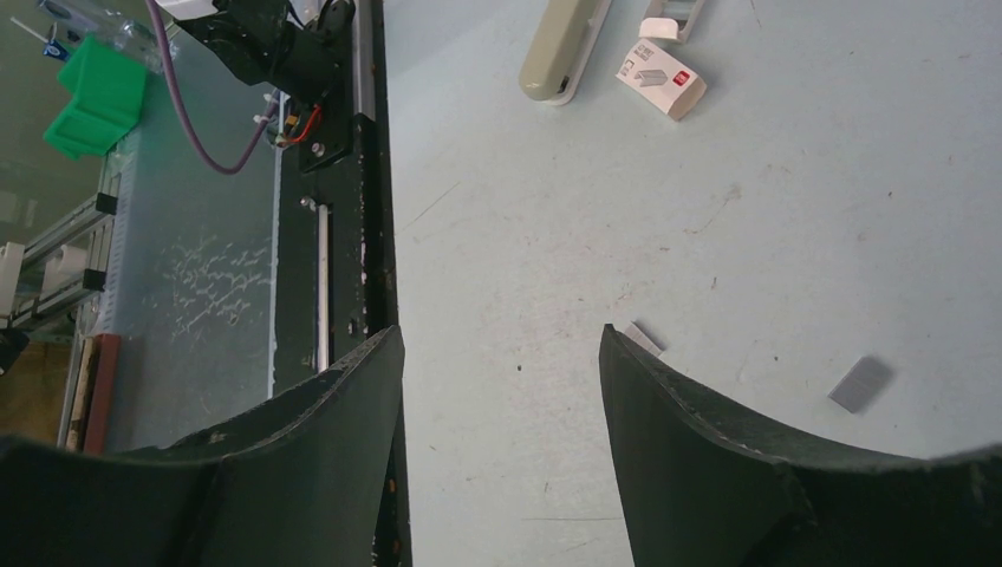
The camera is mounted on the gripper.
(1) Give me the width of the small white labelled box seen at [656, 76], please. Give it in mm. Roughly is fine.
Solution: about 29 mm
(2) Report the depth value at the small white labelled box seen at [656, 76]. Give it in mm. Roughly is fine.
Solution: about 327 mm
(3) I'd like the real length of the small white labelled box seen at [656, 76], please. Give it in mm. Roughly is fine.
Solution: about 56 mm
